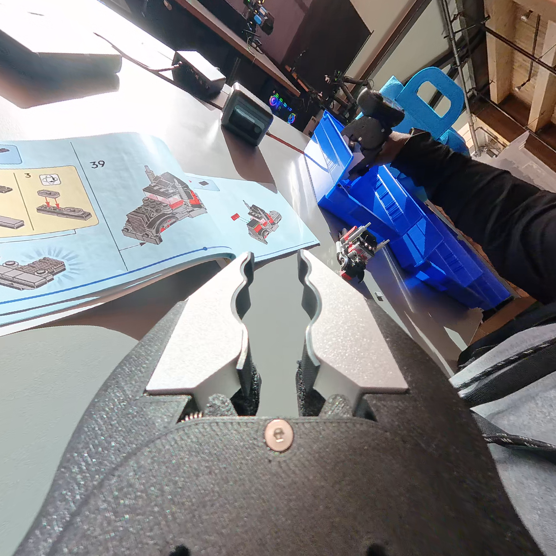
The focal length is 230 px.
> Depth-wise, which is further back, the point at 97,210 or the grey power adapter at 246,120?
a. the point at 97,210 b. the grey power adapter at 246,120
b
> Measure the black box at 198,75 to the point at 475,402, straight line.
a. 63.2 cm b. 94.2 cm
a
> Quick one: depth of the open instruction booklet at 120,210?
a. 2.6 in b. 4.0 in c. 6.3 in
c
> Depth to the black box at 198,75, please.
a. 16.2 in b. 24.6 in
a
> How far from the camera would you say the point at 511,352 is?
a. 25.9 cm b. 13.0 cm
a
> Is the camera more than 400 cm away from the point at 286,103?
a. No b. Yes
a
